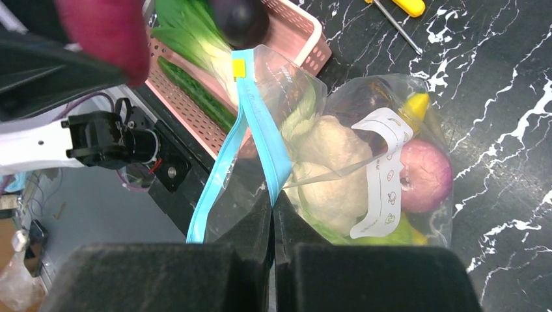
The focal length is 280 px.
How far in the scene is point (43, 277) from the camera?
0.734 m

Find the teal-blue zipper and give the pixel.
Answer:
(258, 123)

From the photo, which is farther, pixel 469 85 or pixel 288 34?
pixel 288 34

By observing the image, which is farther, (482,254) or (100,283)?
(482,254)

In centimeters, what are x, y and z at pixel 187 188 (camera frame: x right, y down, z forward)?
(-15.9, 5.2, 50.5)

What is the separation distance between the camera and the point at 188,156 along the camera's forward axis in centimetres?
50.9

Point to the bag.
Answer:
(364, 130)

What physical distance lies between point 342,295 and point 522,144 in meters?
0.362

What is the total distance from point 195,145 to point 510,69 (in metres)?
0.450

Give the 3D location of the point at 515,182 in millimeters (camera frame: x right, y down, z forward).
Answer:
(251, 25, 292)

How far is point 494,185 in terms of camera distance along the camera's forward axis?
30.1cm

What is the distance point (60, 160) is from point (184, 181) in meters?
0.185

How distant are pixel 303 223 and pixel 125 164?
0.442 m

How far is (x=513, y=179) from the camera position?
11.54 inches

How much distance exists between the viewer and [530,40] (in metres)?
0.289

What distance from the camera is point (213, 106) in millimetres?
441

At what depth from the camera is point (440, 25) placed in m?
0.327

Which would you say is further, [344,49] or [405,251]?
[344,49]

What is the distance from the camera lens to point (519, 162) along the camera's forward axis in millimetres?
292
